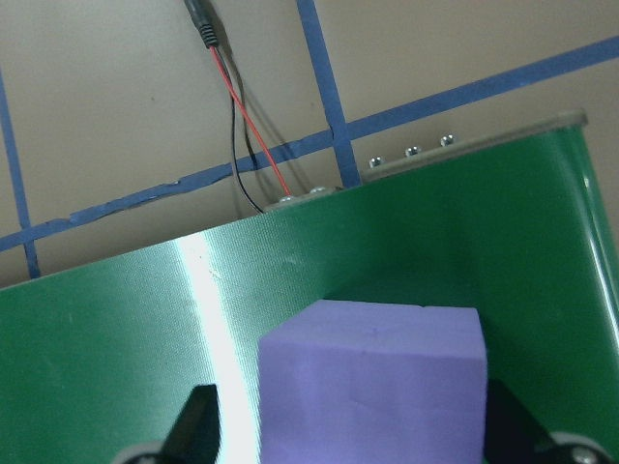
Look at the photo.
### How far into the scene is the spot at pixel column 80, row 111, counting from the camera? Tell me briefly.
That's 30.3cm.

### Which one is less deep in the scene, the block at pixel column 373, row 388 or the spot at pixel column 428, row 72? Tell me briefly.
The block at pixel column 373, row 388 sits closer.

### Work out how far the spot at pixel column 589, row 132 is from the camera's viewpoint. Tell me briefly.
Estimated at 21.3cm.

### Depth of the spot at pixel column 270, row 54 from the viewer? Tell me briefly.
Roughly 26.1cm from the viewpoint.

